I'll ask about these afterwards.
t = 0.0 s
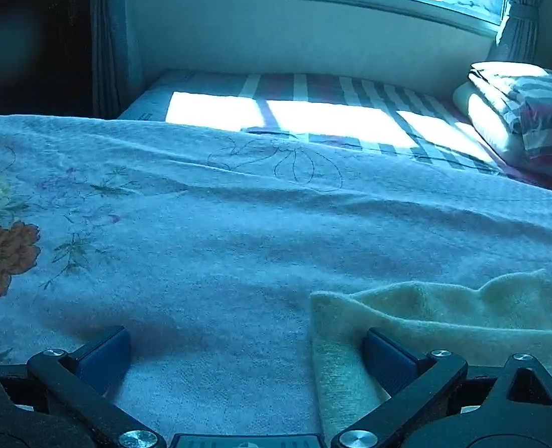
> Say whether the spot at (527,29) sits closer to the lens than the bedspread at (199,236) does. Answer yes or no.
no
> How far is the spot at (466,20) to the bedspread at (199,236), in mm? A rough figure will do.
approx. 1839 millimetres
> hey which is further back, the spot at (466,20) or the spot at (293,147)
the spot at (466,20)
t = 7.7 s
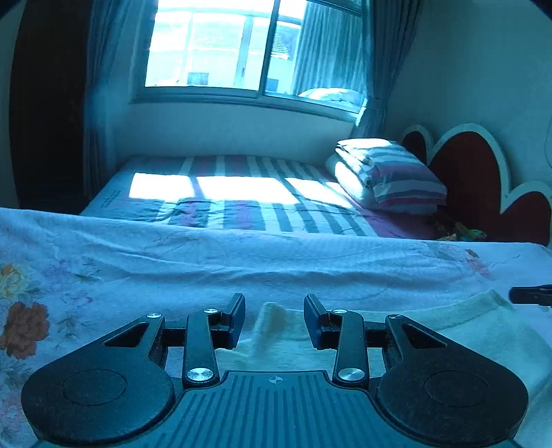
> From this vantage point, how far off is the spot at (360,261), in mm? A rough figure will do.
approx. 300 millimetres
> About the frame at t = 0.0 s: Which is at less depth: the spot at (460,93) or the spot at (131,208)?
the spot at (131,208)
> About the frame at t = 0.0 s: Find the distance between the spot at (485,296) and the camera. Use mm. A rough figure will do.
approx. 162 millimetres
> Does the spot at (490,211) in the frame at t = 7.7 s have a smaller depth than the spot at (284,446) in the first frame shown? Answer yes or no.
no
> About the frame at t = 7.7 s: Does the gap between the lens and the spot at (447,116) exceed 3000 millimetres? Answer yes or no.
no
